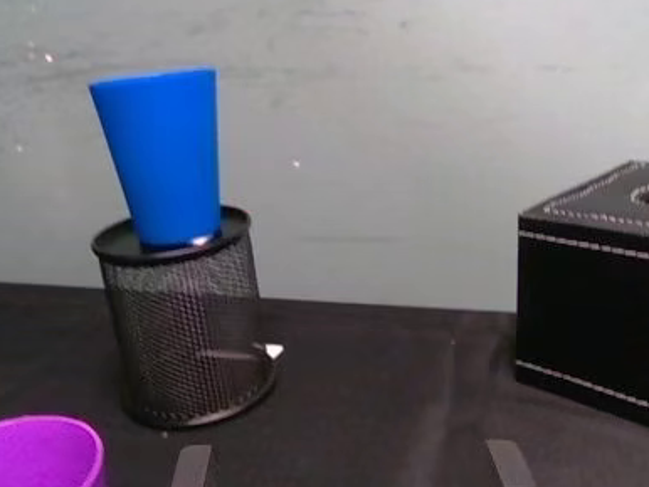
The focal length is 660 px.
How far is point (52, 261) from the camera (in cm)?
96.3
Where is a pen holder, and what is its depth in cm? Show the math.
Position in the image: (197, 366)
Edges: (114, 331), (258, 305)
Size in pixels = √((258 - 114)² + (331 - 305)²) = 146 px
Physical size ≈ 7.6 cm
Distance from the camera = focal length × physical size / size in pixels = 660 × 7.6 / 146 = 34.4 cm
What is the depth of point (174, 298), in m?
0.324
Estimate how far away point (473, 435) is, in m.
0.319
